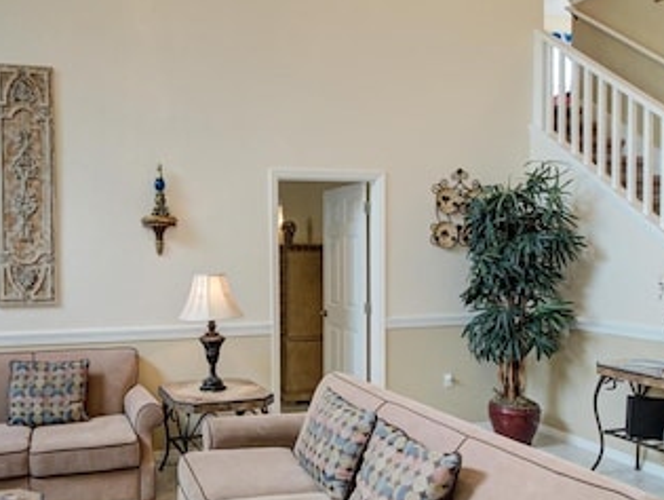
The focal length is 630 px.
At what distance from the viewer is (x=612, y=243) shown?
4.93 metres

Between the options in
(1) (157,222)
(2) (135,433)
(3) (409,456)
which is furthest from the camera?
(1) (157,222)

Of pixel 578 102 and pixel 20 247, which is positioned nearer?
pixel 20 247

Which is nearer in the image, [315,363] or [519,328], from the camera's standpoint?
[519,328]

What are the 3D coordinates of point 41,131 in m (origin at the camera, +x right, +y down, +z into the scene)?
(-1.97, -0.80, 4.01)

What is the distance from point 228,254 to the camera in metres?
4.56

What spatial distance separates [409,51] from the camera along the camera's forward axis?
17.3 feet

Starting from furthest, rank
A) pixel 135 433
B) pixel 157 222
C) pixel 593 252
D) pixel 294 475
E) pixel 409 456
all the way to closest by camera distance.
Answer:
pixel 593 252 > pixel 157 222 > pixel 135 433 > pixel 294 475 > pixel 409 456

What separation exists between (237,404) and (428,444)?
5.35ft

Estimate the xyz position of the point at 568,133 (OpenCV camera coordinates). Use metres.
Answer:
(1.84, -0.92, 5.55)

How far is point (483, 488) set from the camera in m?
2.11

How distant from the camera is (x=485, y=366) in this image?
18.2ft

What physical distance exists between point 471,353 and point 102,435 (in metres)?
3.16

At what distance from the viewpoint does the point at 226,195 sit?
15.0 feet

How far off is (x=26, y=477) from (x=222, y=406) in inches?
46.3

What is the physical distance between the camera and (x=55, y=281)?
4.02 metres

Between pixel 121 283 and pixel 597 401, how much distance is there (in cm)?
353

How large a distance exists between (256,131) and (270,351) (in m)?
1.64

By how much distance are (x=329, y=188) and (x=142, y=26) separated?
8.04 feet

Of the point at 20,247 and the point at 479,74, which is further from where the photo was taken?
the point at 479,74

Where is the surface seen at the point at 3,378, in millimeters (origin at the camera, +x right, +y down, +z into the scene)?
(-2088, 817, 3653)

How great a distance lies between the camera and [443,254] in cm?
536

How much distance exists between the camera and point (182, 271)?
4390 mm
